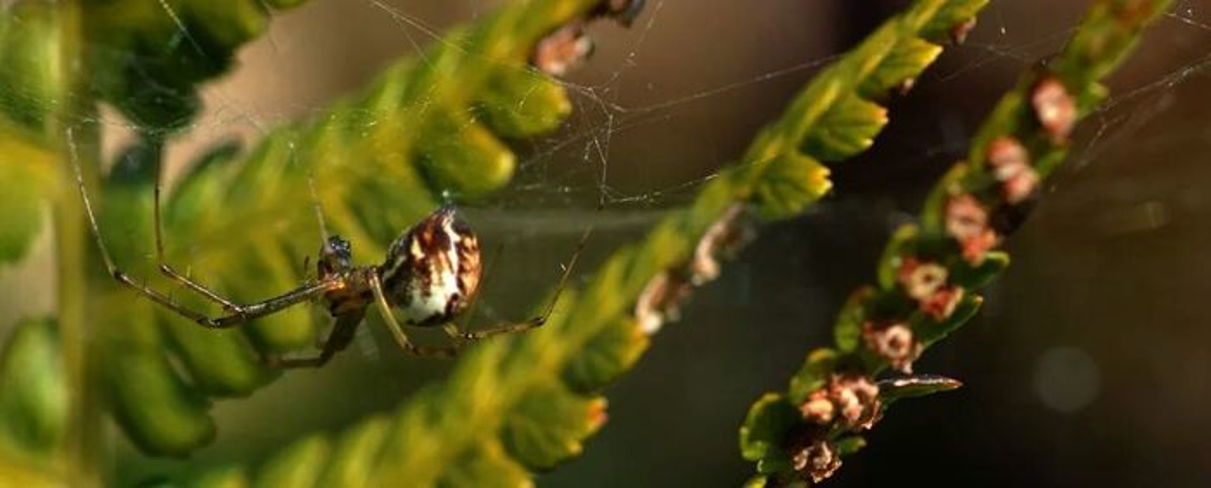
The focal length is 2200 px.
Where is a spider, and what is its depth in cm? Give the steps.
Location: (350, 289)
Edge pixels: (111, 276), (561, 289)
Size in pixels = √((561 − 111)² + (289 − 276)²) = 450 px
Physical size ≈ 1.4 cm
Depth = focal length × physical size ÷ size in pixels = 2200 × 1.4 ÷ 450 = 6.8 cm
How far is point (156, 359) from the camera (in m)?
0.070
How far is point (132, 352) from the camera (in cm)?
7.0
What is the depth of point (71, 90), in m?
0.067
